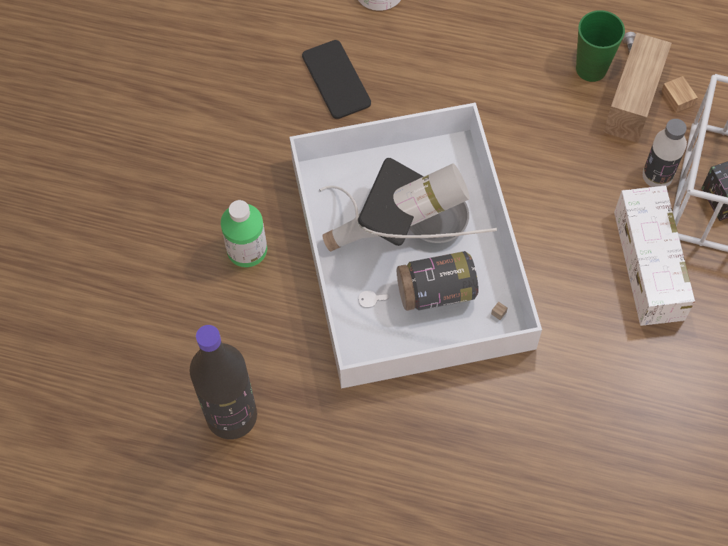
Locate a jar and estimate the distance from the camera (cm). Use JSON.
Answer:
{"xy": [437, 281], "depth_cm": 194.1}

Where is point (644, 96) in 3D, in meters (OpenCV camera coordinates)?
(0.444, -0.280, 2.074)

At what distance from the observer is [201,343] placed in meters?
1.66

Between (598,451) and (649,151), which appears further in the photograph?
(649,151)

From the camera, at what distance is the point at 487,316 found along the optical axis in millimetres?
1994

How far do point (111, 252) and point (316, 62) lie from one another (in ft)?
1.55

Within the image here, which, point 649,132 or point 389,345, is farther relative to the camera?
point 649,132

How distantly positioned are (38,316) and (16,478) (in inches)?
10.07

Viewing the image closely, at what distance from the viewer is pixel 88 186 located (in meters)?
2.10

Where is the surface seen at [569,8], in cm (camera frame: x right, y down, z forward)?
(35.3, -45.4, 224.5)

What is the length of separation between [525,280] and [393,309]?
20.9 centimetres

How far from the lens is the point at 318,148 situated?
2092 millimetres

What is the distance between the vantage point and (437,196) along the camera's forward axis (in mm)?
1959

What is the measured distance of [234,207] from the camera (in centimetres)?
193.3

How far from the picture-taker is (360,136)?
82.09 inches

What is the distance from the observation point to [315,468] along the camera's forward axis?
6.222ft

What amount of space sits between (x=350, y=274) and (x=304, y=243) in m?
0.09
